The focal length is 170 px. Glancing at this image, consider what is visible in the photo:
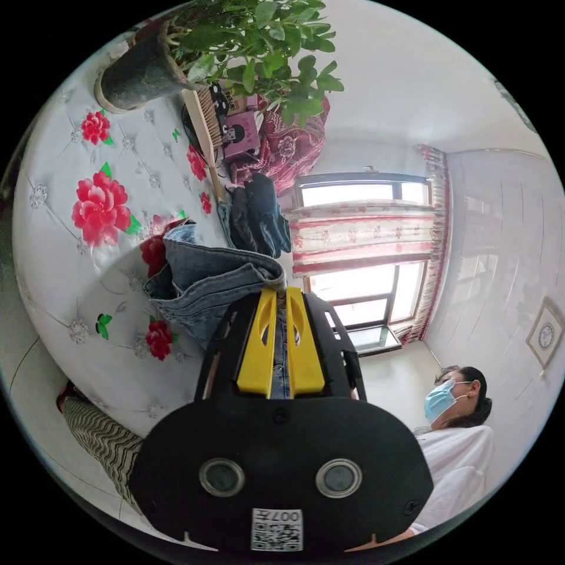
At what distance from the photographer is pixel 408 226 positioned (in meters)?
2.109

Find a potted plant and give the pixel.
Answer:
(235, 41)

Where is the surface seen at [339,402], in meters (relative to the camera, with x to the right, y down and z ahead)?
(0.020, 0.042, 0.049)

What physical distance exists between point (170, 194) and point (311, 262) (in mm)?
2188

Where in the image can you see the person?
[459,424]

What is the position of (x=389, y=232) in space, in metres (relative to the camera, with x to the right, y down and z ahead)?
(1.621, -0.839, 2.170)

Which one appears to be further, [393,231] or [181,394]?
[393,231]

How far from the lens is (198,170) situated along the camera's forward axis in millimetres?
499

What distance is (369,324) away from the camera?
3.330m

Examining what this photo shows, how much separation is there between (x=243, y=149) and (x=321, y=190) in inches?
73.71

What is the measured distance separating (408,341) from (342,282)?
2373 millimetres

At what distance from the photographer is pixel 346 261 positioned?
241.7 centimetres

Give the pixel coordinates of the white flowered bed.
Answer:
(65, 176)

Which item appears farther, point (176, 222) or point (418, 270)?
point (418, 270)

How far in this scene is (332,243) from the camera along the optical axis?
2.289 metres

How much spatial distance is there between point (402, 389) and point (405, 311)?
5.819 ft

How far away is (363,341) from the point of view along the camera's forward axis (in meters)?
3.246

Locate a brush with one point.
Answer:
[203, 118]

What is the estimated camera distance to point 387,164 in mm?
1668

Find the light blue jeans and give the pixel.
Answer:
(206, 279)

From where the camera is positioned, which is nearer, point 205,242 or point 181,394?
point 181,394

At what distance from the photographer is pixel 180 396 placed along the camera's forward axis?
1.010 feet
